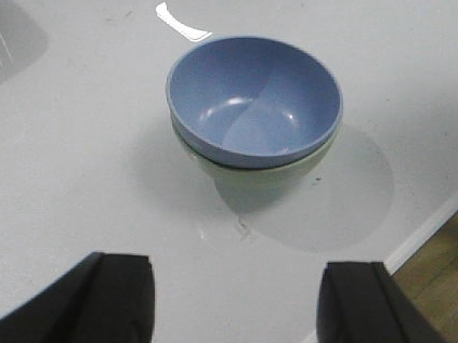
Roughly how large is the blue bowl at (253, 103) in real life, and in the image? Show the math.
Physical span ≈ 13.0 cm
Edges: (169, 102), (341, 102)
Span in the image = 341 - 169 = 172 px
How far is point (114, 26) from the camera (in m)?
0.575
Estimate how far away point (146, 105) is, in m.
0.498
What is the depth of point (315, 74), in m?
0.429
